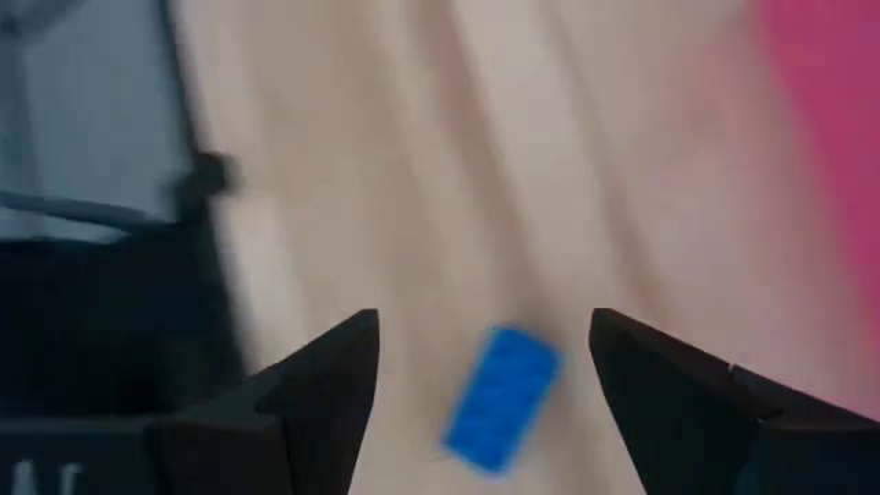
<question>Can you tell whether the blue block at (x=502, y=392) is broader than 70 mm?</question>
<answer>Nope</answer>
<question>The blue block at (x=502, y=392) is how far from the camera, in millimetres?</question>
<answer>197 mm</answer>
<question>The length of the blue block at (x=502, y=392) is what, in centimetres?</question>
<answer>6.6 cm</answer>
